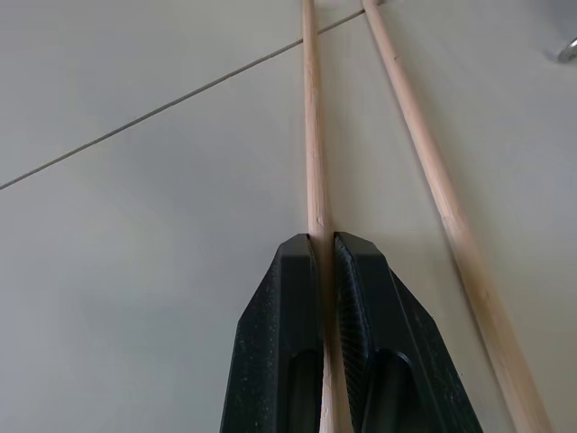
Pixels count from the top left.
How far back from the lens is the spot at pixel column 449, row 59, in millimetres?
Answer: Approx. 134 millimetres
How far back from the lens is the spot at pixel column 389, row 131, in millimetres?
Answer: Approx. 121 millimetres
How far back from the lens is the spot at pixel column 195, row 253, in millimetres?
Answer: Approx. 104 millimetres
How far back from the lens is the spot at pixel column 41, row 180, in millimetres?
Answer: Approx. 118 millimetres
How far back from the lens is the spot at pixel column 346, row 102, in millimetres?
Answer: Approx. 125 millimetres
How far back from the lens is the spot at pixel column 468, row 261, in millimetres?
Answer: Approx. 100 millimetres
